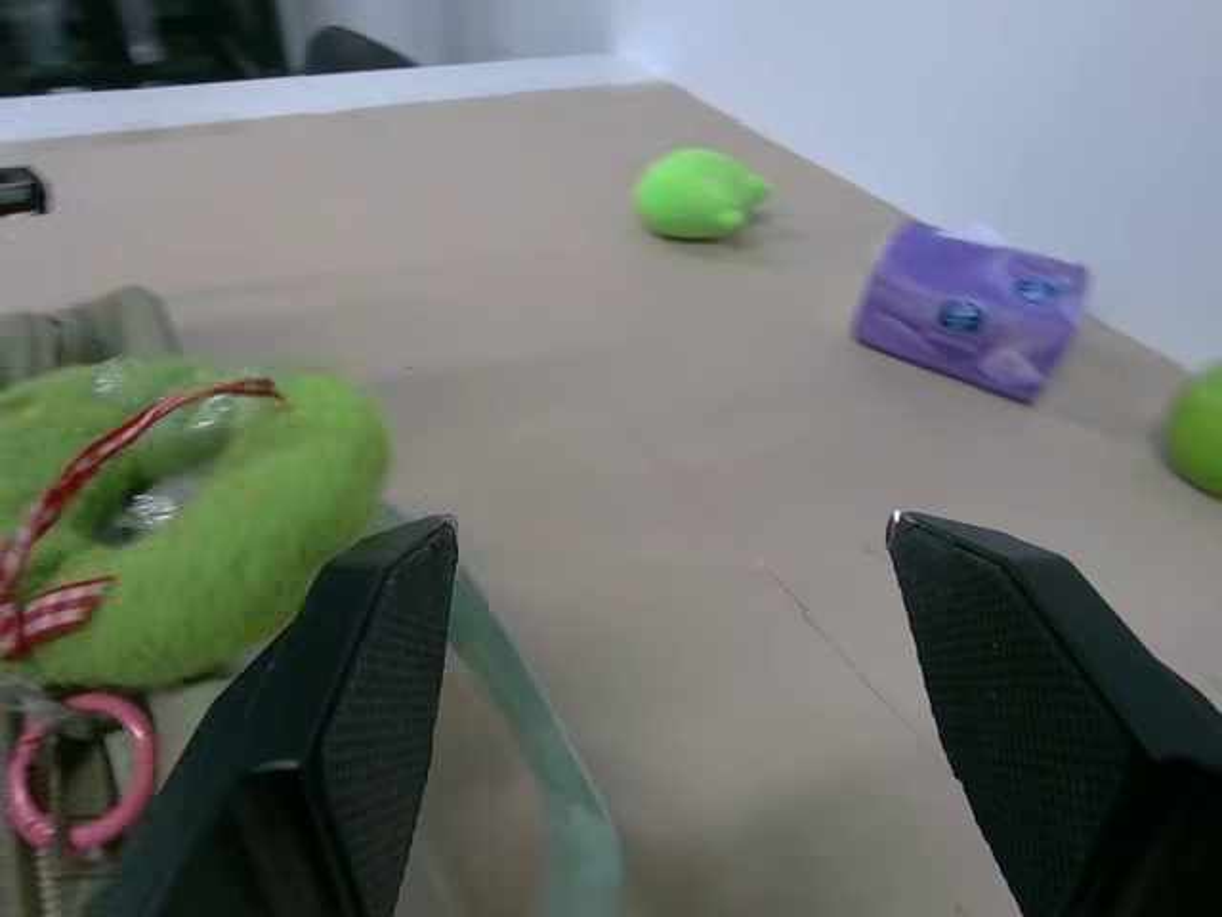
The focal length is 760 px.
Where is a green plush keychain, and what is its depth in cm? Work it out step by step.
Position in the image: (697, 195)
Endpoints: (655, 161), (737, 229)
Apparent span = sqrt((737 - 655)^2 + (229 - 161)^2) = 107 px
Real span ≈ 8.0 cm
Depth = focal length * real span / apparent span = 760 * 8.0 / 107 = 56.8 cm
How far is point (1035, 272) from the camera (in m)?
0.45
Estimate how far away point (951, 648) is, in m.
0.09
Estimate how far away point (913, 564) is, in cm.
9.9
